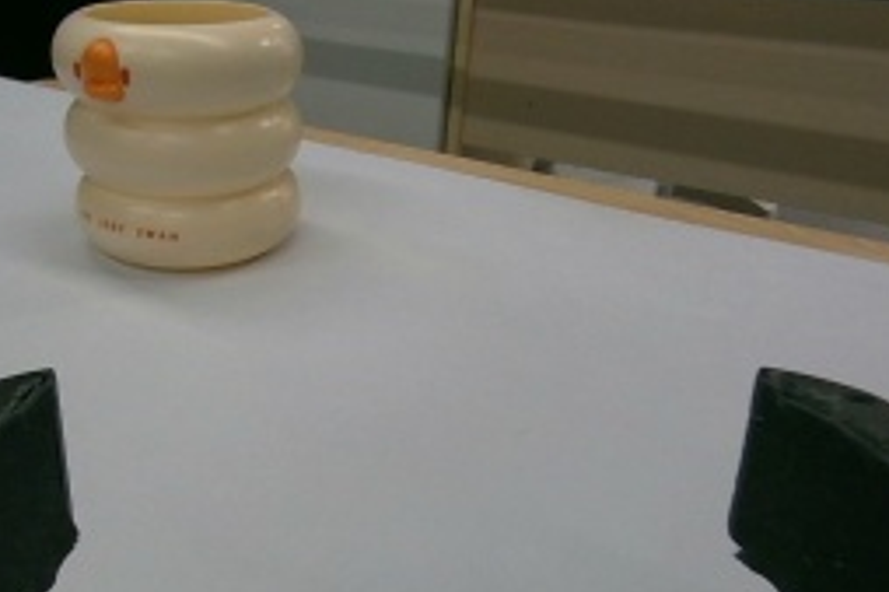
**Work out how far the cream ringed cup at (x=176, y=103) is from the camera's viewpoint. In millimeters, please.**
287 mm.

